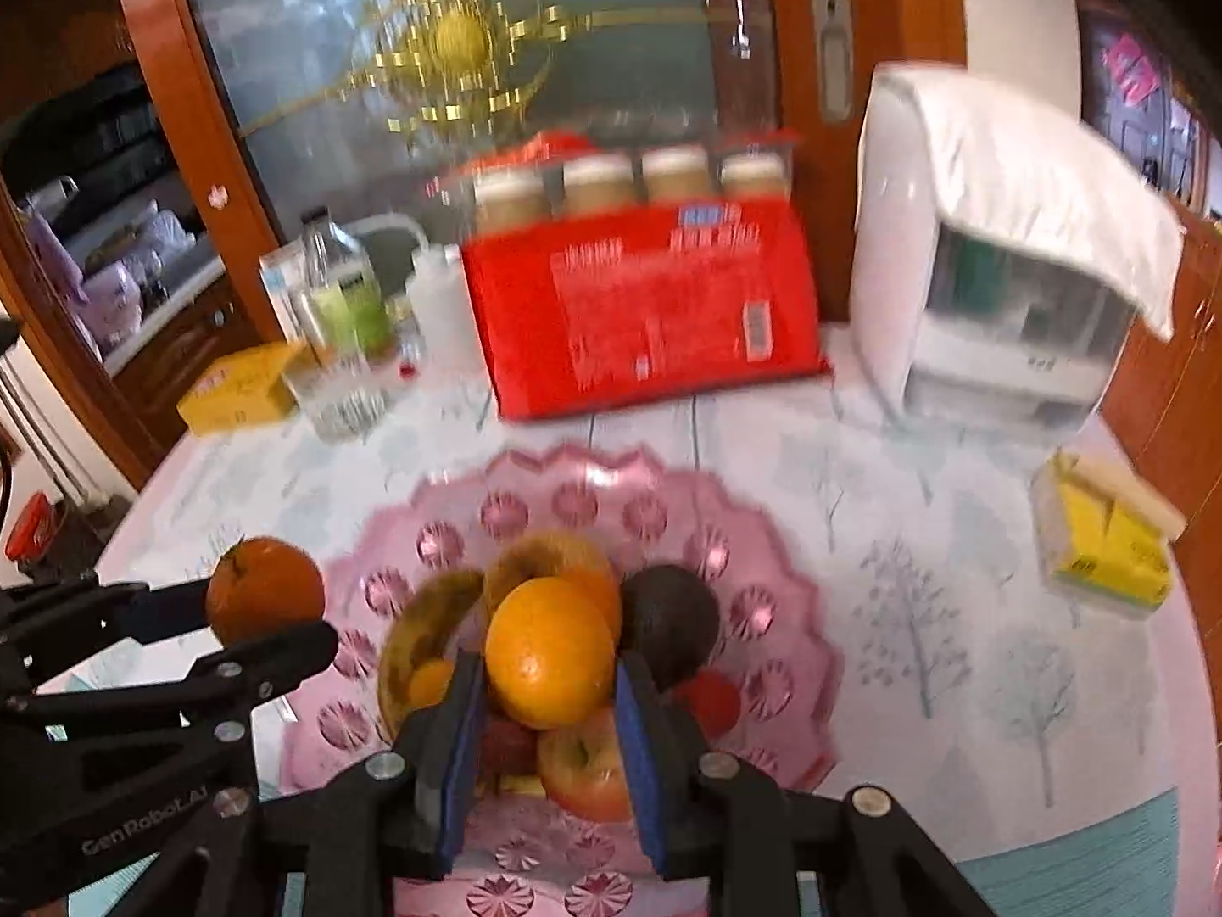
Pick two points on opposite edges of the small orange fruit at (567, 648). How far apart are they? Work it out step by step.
True size: about 2.9 cm
Endpoints: (487, 666), (612, 638)
Size in the image = sqrt((612 - 487)^2 + (666 - 638)^2) = 128 px
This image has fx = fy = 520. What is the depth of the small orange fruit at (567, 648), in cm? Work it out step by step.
Depth = focal length * true size / size in the image = 520 * 2.9 / 128 = 11.8 cm
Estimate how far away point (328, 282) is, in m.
0.467
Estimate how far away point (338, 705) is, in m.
0.252
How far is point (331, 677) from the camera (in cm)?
25.9
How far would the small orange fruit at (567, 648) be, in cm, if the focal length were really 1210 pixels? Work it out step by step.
Depth = focal length * true size / size in the image = 1210 * 2.9 / 128 = 27.4 cm
